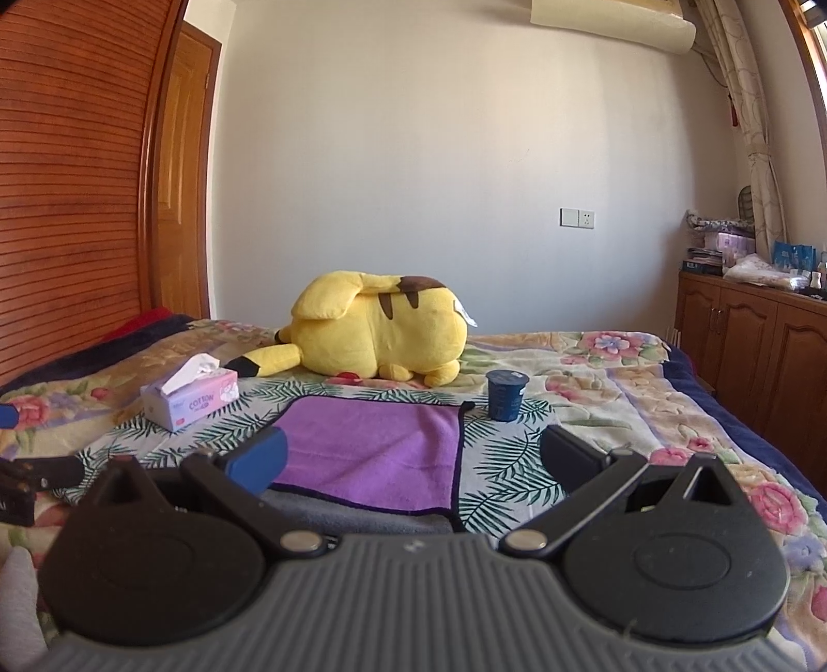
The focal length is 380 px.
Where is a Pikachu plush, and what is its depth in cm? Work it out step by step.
Pixel: (392, 327)
Edge pixels: (348, 372), (354, 272)
Size in the image = √((354 − 348)² + (372 − 272)²) = 100 px
Real size ≈ 20.7 cm
Depth = focal length × real size / size in the image = 380 × 20.7 / 100 = 78.7 cm
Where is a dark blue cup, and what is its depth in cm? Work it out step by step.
Pixel: (506, 386)
Edge pixels: (507, 369), (507, 421)
Size in the image = 421 − 369 = 52 px
Real size ≈ 7.9 cm
Depth = focal length × real size / size in the image = 380 × 7.9 / 52 = 57.7 cm
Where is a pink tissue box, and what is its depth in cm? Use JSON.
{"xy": [176, 409], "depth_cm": 45.9}
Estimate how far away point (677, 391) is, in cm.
69.3
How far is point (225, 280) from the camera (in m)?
1.869
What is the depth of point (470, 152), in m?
1.553
